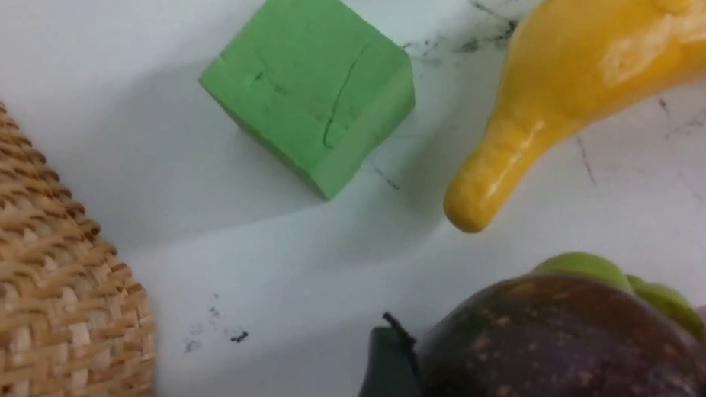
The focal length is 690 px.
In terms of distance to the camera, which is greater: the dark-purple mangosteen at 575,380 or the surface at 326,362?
surface at 326,362
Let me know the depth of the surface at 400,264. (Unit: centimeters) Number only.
17.7
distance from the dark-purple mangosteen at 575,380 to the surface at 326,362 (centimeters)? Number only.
8.4
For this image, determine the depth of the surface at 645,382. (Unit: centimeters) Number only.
9.6
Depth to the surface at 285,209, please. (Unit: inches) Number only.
7.2
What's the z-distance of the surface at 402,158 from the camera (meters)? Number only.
0.184
